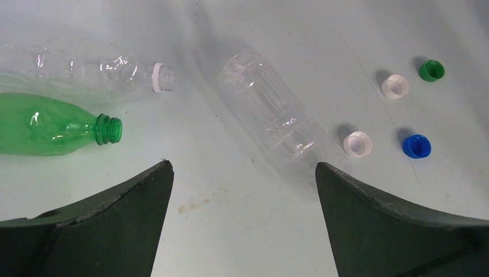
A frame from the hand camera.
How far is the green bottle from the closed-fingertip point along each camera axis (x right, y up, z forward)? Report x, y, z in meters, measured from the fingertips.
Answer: [-0.180, 0.029, 0.077]
